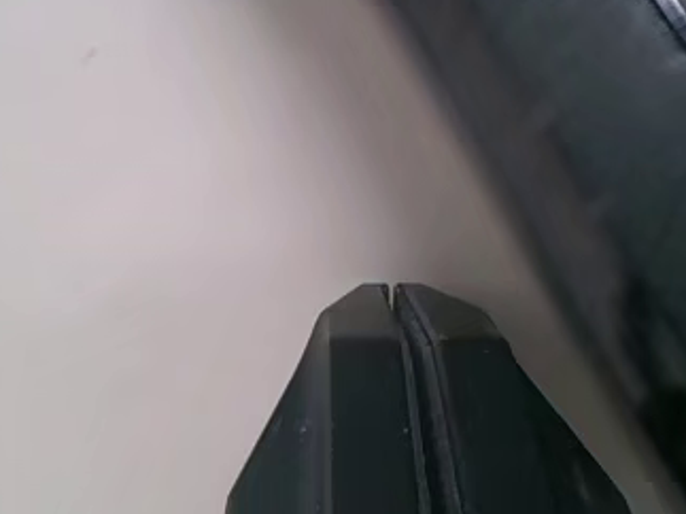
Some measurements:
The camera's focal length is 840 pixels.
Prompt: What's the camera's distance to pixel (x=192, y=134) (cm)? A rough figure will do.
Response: 11 cm

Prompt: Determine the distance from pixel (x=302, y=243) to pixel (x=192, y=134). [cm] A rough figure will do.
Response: 2 cm

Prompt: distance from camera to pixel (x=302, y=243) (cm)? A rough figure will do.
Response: 10 cm

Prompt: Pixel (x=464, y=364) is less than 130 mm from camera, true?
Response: yes

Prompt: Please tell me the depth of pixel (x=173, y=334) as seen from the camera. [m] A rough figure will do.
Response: 0.10 m

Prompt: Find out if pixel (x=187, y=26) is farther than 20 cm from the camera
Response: no

